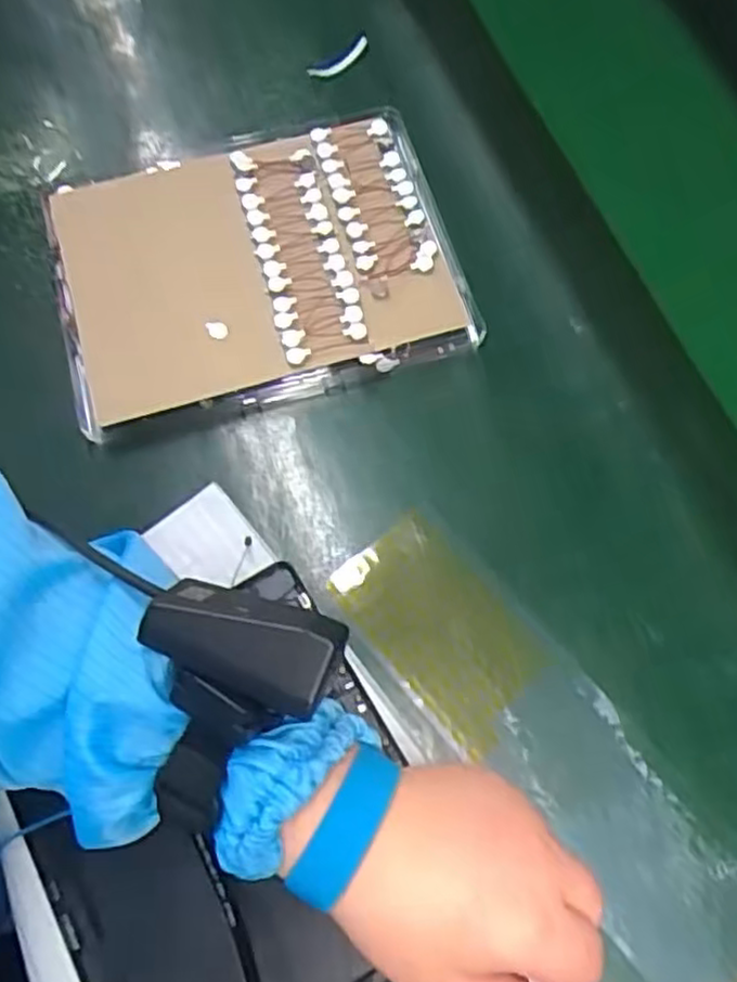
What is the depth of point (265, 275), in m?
0.422
